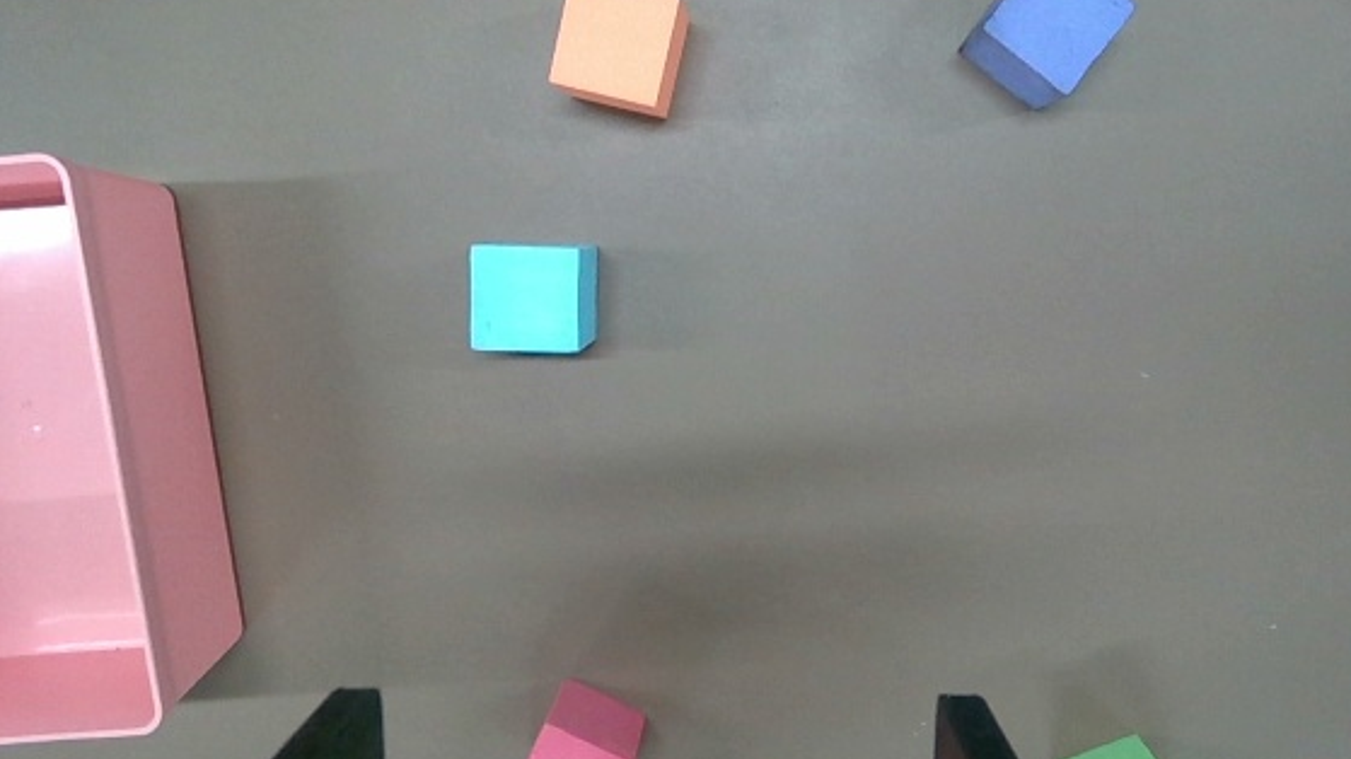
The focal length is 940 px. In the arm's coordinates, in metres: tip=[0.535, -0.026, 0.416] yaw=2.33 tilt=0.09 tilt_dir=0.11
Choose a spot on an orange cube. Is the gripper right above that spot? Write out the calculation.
Orange cube: at (622, 30)
Going straight down, the gripper lands at: (742, 354)
Offset right in the image ≈ -0.059 m
Offset up in the image ≈ 0.185 m
Image right, in the arm's axes = (cos(yaw), sin(yaw)) = (cos(2.33), sin(2.33)) = (-0.688, 0.725)
Image up, in the arm's axes = (-sin(yaw), cos(yaw)) = (-0.725, -0.688)
Move = offset right · image right + offset up · image up = -0.059 · (-0.688, 0.725) + 0.185 · (-0.725, -0.688) = (-0.094, -0.170) m
Goal = tip + move = (0.535, -0.026) + (-0.094, -0.170) = (0.441, -0.196) m
Length of the move = √((-0.094)² + (-0.170)²) = 0.194 m
Lined up (within 0.02 m)? 0.194 ≥ 0.02, so no
